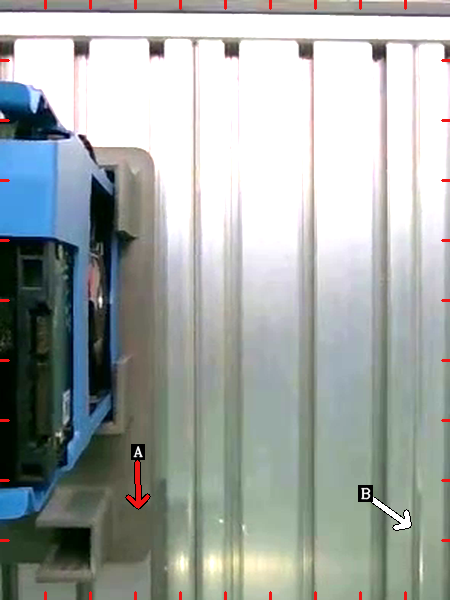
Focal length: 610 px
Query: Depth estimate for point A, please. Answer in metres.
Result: 0.317 metres
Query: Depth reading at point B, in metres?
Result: 0.324 metres
